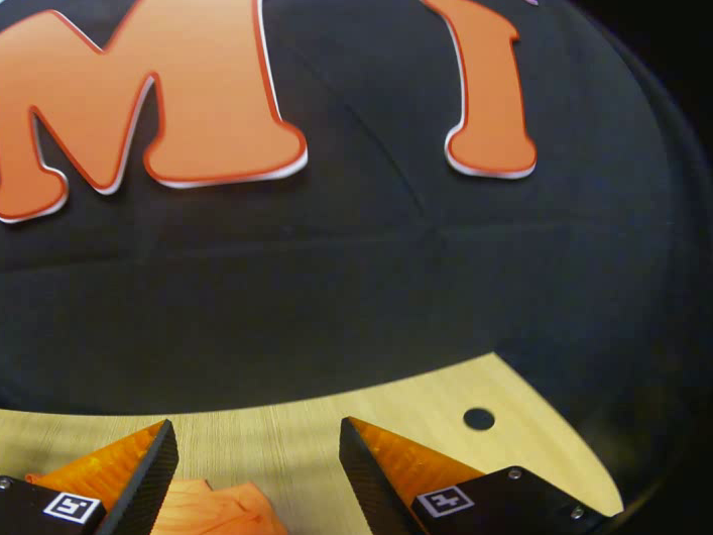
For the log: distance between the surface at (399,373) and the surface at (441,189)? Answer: 31.1 cm
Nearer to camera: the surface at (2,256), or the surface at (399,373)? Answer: the surface at (2,256)
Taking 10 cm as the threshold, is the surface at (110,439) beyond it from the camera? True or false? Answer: true
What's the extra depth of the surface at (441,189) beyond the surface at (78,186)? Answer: 14.0 cm
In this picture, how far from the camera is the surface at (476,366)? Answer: 54.4 cm
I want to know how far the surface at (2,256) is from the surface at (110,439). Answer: 34.1 cm
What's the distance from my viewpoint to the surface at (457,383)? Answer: 50.3 cm
